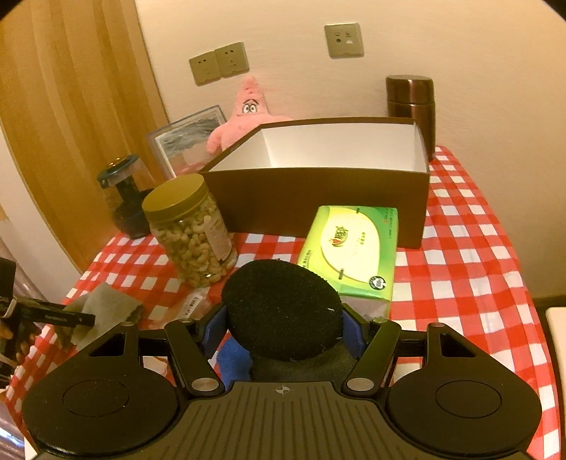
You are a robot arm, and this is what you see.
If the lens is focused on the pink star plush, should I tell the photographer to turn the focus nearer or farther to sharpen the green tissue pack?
Nearer
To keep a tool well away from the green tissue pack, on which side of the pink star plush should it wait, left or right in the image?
Left
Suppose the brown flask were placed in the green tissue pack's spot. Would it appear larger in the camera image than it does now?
Yes
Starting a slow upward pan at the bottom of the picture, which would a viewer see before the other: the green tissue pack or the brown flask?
The green tissue pack
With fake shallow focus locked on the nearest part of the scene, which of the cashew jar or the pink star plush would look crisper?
The cashew jar
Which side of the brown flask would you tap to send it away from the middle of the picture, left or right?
Left
